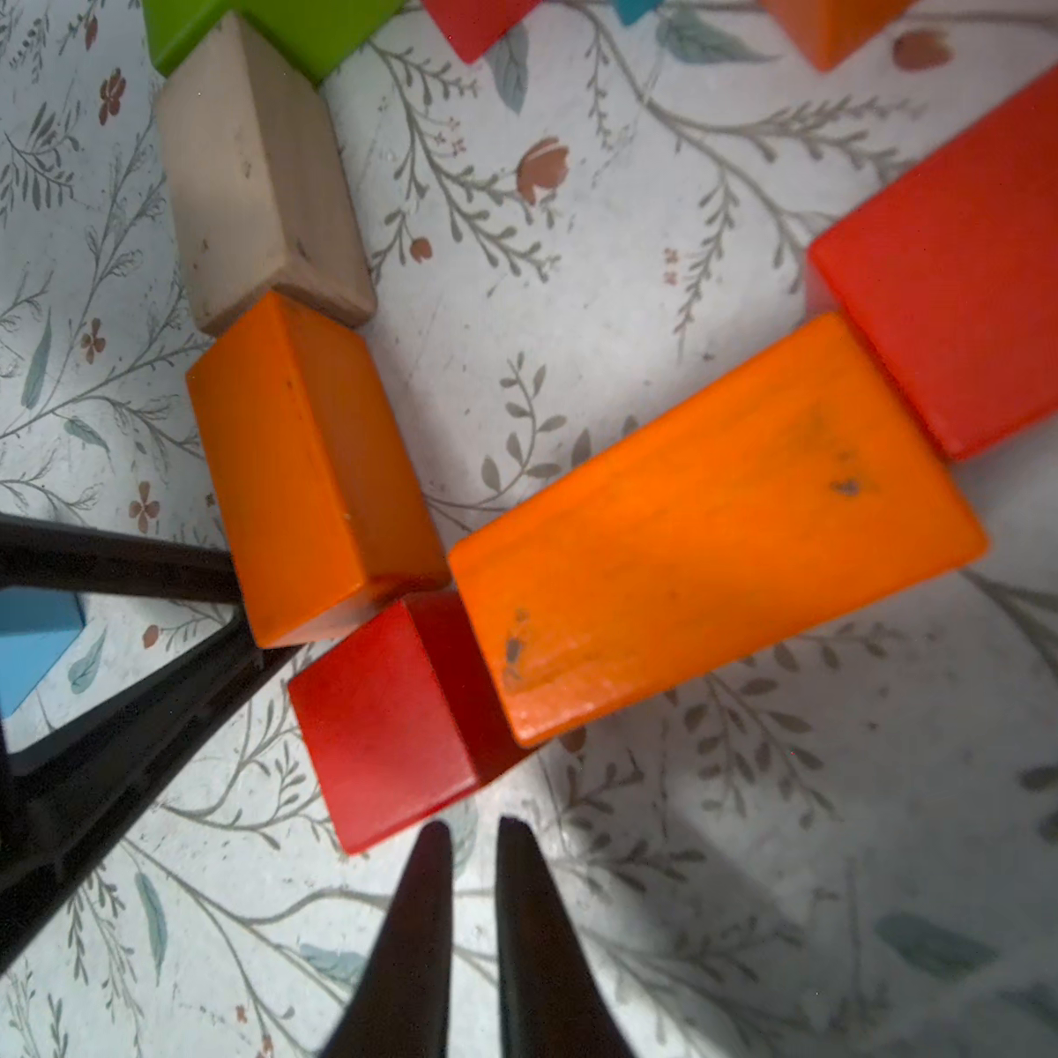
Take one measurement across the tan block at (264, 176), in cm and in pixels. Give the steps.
Actual size ≈ 3.9 cm
Edges: (169, 198), (341, 159)
Size in pixels = √((341 - 169)² + (198 - 159)²) = 176 px
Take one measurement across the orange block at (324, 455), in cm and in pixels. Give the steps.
Actual size ≈ 3.8 cm
Edges: (216, 494), (398, 430)
Size in pixels = √((398 - 216)² + (494 - 430)²) = 193 px
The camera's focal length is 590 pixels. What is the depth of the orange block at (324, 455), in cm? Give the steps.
Distance from the camera = focal length × actual size / size in pixels = 590 × 3.8 / 193 = 11.6 cm
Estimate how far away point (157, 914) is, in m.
0.164
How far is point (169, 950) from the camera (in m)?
0.160
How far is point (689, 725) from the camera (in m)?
0.100
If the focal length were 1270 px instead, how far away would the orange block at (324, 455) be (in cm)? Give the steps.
Distance from the camera = focal length × actual size / size in pixels = 1270 × 3.8 / 193 = 25.0 cm
